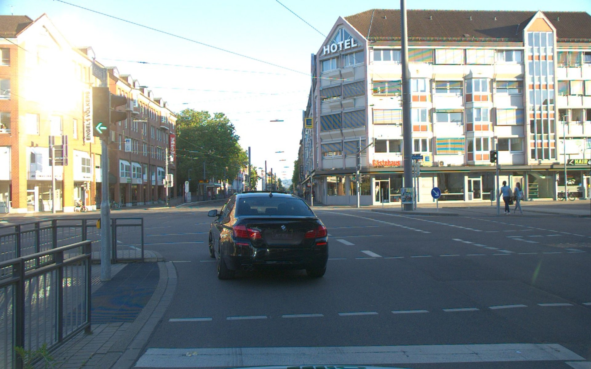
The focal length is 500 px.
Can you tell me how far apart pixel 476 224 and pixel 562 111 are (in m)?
45.3

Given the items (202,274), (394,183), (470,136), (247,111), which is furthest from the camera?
(394,183)

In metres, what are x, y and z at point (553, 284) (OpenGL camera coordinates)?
(4.10, -1.59, -8.05)

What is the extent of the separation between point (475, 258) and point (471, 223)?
31.1 ft

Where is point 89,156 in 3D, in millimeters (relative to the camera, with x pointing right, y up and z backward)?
(-24593, 2757, -57975)

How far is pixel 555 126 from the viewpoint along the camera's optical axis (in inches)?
2120

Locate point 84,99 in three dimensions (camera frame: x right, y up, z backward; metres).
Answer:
(-24.90, 9.01, -57.31)

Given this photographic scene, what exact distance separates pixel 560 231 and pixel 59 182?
5639 cm

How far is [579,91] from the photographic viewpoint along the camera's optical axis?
178 ft

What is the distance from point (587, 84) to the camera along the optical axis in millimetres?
54499

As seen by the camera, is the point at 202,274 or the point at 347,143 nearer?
the point at 202,274

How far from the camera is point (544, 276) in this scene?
874 cm

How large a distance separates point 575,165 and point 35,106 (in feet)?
188

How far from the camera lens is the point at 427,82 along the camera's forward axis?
2081 inches

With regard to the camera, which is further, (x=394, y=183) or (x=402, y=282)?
(x=394, y=183)

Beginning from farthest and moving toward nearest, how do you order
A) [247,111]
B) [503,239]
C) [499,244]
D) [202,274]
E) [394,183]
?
[394,183] > [247,111] > [503,239] > [499,244] > [202,274]

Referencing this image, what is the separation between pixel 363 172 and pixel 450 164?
9.32 m

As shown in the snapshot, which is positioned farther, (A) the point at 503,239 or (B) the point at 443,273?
(A) the point at 503,239

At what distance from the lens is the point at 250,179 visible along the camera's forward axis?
189 feet

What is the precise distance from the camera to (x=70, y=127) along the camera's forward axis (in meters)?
54.0

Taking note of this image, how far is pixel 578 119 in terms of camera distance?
181ft

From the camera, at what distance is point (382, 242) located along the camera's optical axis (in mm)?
14352

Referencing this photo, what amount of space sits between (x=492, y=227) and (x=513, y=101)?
4012 cm
